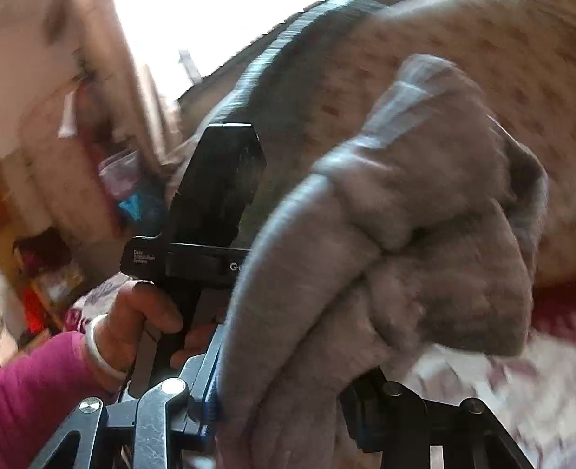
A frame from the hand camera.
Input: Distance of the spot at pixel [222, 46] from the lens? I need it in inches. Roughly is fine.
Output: 46 inches
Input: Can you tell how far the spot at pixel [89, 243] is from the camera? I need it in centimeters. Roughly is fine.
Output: 146 centimeters
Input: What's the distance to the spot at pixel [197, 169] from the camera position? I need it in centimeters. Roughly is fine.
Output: 16 centimeters
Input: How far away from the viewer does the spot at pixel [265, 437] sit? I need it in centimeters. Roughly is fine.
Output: 8 centimeters
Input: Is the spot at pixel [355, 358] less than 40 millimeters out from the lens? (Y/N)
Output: N
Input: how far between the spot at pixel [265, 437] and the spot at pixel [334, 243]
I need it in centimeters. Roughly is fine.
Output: 7 centimeters
